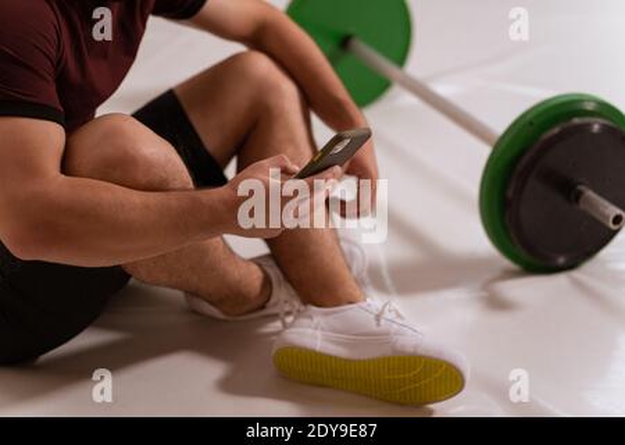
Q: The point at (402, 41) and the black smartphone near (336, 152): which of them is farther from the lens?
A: the point at (402, 41)
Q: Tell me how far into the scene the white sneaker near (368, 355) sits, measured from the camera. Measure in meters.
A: 2.040m
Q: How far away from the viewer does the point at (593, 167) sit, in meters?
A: 2.276m
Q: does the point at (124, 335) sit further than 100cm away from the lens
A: yes
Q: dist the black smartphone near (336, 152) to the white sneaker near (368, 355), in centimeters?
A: 33.3cm
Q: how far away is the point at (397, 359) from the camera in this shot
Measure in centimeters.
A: 201.1cm
